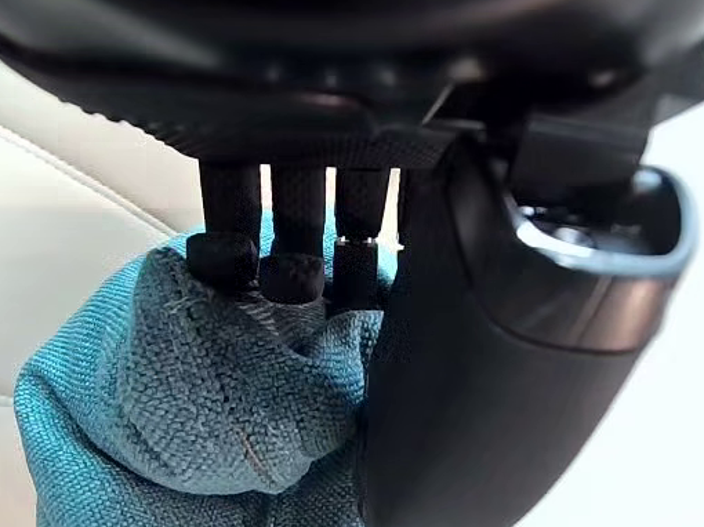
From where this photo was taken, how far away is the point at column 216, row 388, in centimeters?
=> 6.5 cm, roughly.
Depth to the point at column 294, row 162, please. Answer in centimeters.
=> 7.0 cm.
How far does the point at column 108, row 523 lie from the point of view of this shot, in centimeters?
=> It's 7.6 cm away.
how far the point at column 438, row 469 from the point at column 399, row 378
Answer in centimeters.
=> roughly 1.4 cm
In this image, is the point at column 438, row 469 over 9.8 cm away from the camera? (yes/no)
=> no
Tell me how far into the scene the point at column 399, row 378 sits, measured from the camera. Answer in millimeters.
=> 60 mm from the camera.
